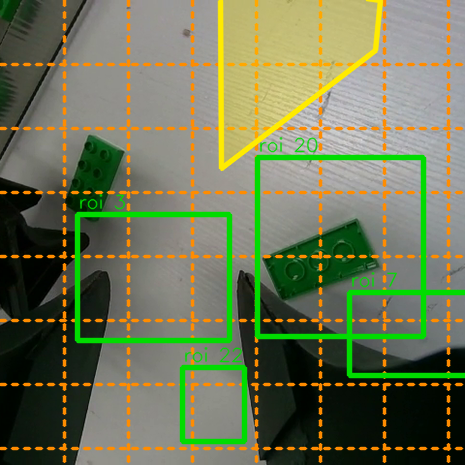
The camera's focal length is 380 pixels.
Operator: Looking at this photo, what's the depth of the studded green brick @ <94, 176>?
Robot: 30.3 cm
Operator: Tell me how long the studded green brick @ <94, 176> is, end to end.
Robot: 6.4 cm
